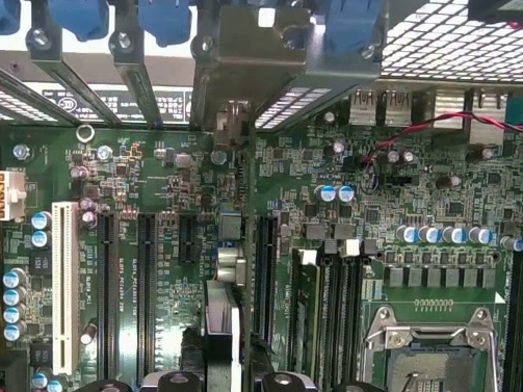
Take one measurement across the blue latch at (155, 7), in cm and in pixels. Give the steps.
Real span ≈ 1.1 cm
Opposite edges: (137, 7), (188, 7)
Span in the image = 188 − 137 = 51 px
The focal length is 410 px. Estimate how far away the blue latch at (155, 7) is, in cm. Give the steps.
Distance from the camera = focal length × real span ÷ span in the image = 410 × 1.1 ÷ 51 = 8.8 cm
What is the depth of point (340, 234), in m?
0.215
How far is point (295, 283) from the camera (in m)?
0.218
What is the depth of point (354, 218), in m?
0.218
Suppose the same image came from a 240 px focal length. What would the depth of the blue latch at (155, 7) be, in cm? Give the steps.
Distance from the camera = focal length × real span ÷ span in the image = 240 × 1.1 ÷ 51 = 5.2 cm
